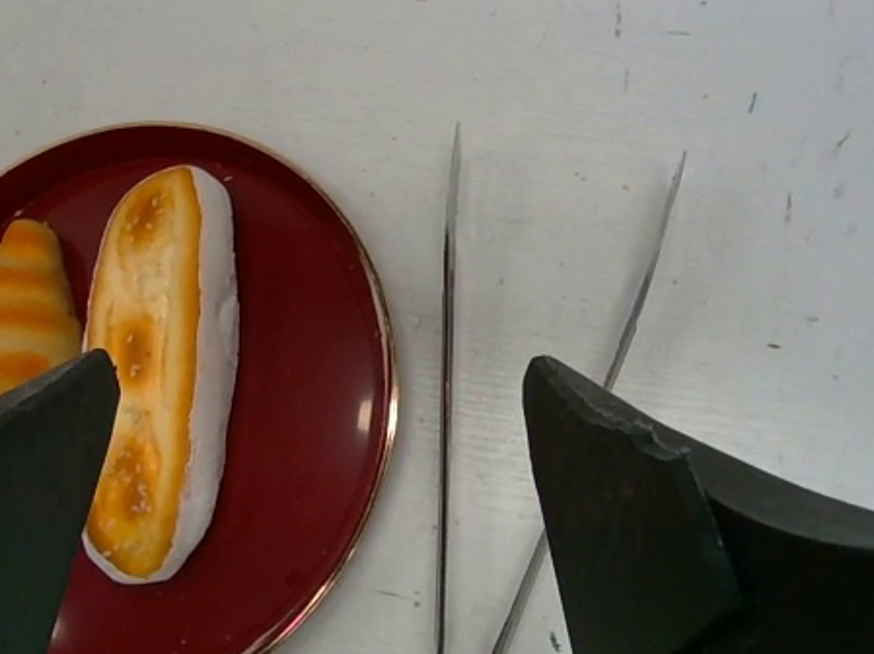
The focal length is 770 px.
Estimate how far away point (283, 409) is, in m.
0.388
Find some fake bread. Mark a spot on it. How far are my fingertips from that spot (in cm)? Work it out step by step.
Where the fingertips would meet: pixel (316, 374), depth ~ 14.9 cm
Fake bread: pixel (164, 318), depth ~ 36.7 cm
Ahead = object depth - fingertip depth = 36.7 - 14.9 = 21.8 cm
Right of the fingertips ~ -8.2 cm
Down from the fingertips ~ -0.3 cm
Distance = sqrt(ahead**2 + right**2 + down**2) = sqrt(21.8**2 + (-8.2)**2 + (-0.3)**2) = 23.3 cm
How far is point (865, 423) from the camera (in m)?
0.331
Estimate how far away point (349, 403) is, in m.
0.381
